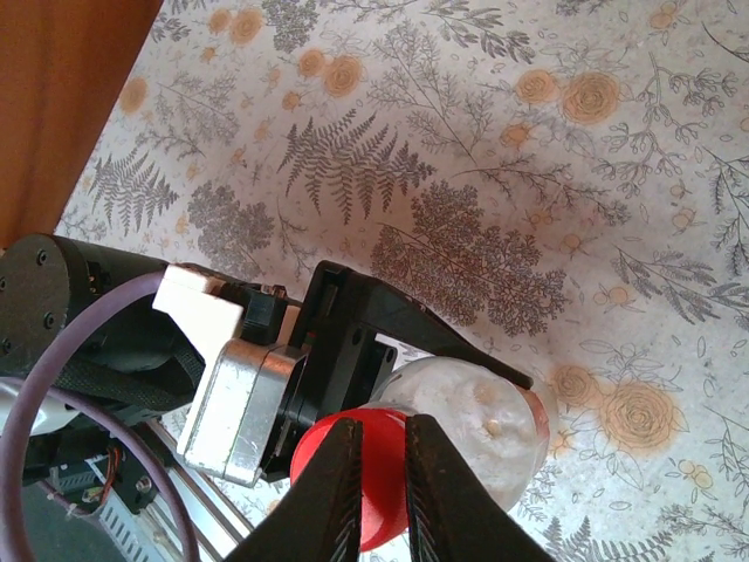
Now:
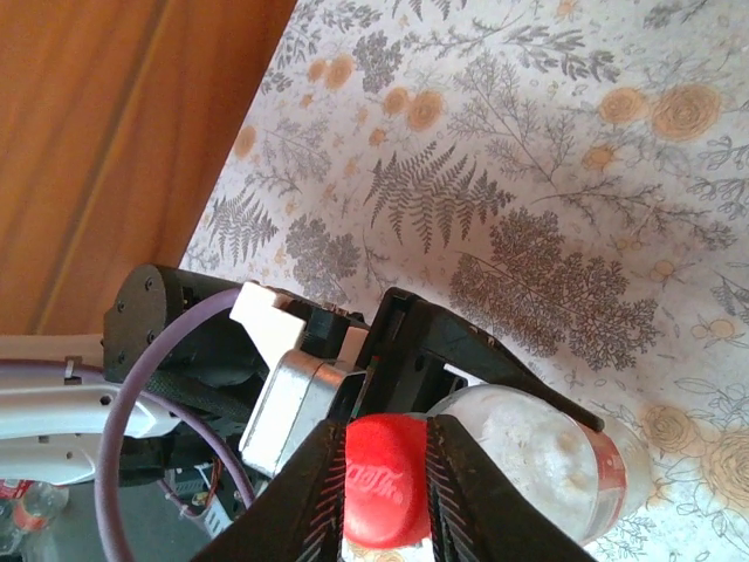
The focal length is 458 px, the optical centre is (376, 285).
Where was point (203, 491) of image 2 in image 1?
[95, 486]
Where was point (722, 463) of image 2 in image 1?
[616, 412]
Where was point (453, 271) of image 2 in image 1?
[374, 242]
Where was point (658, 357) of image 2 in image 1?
[565, 322]
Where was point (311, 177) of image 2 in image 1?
[216, 140]
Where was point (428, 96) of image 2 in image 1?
[347, 61]
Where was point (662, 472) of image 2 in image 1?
[568, 424]
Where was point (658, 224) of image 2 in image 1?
[567, 200]
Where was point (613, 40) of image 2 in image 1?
[529, 22]
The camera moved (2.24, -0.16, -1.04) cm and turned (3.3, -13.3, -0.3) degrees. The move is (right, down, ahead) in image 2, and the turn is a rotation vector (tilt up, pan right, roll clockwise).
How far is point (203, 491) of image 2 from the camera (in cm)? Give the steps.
Same point in image 1: (95, 486)
Lens distortion: small
Without the rotation = (95, 486) rotated by (-3.3, 13.3, 0.3) degrees = (219, 494)
Shift in x = 219 − 203 = 16 px
Pixels from centre = 219 − 376 = -157 px
Depth = (focal length × move right − pixels from centre × move ahead) / shift = (458 × 2.24 − (-157) × (-1.04)) / 16 = (1025.92 − 163.28) / 16 = 862.64 / 16 = 53.9 cm
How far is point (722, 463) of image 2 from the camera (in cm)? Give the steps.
Same point in image 1: (616, 412)
Lens distortion: small
Without the rotation = (616, 412) rotated by (-3.3, 13.3, 0.3) degrees = (780, 468)
Shift in x = 780 − 722 = 58 px
Pixels from centre = 780 − 376 = 404 px
Depth = (focal length × move right − pixels from centre × move ahead) / shift = (458 × 2.24 − 404 × (-1.04)) / 58 = (1025.92 − (-420.16)) / 58 = 1446.08 / 58 = 24.9 cm
